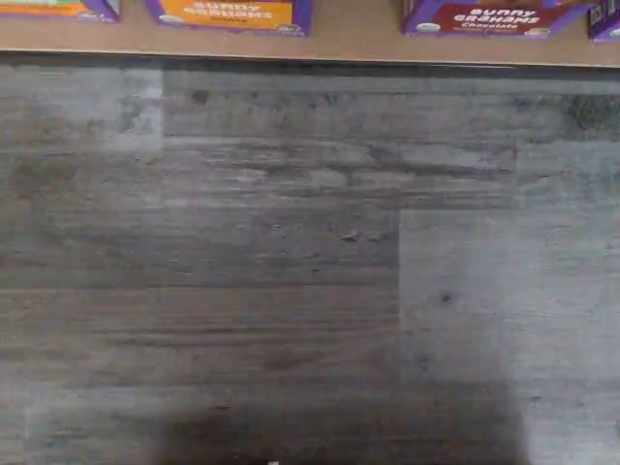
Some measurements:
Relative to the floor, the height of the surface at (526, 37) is 7.8cm.
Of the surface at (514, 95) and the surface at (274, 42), the surface at (514, 95) is lower.
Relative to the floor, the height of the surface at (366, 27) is 6.7cm.
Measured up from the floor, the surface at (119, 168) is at 0.0cm.
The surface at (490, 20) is 12.0cm above the floor.
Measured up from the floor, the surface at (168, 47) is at 6.9cm.
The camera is 61.9cm above the floor.
